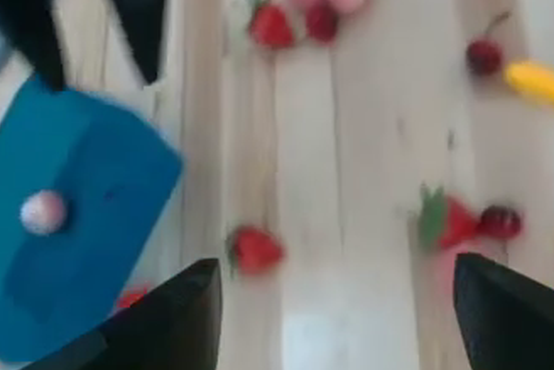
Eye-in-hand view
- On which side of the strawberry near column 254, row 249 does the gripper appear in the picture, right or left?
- Right
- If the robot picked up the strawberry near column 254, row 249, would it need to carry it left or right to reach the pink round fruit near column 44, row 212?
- Left
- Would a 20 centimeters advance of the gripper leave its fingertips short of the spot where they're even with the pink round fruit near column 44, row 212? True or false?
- True
